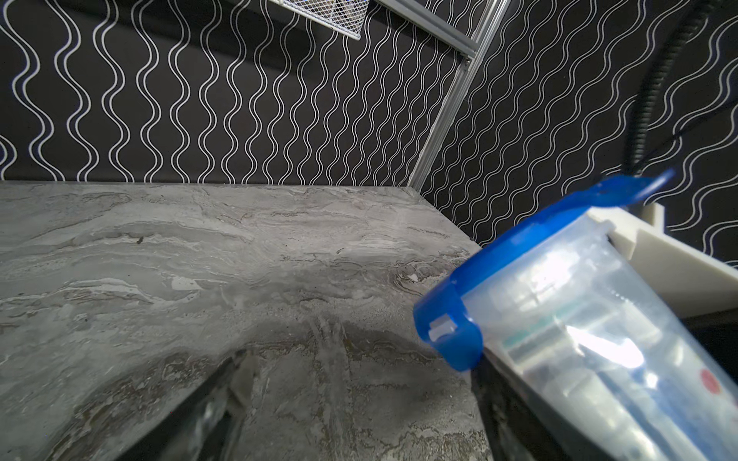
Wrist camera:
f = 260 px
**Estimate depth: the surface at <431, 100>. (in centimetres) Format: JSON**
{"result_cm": 74.1}

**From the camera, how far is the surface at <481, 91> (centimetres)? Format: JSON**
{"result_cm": 70.1}

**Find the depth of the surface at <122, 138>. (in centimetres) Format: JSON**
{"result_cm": 41.2}

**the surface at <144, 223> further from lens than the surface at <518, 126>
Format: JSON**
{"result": false}

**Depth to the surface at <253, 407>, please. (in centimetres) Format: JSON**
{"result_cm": 24.4}

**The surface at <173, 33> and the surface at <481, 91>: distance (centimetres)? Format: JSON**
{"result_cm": 68.6}

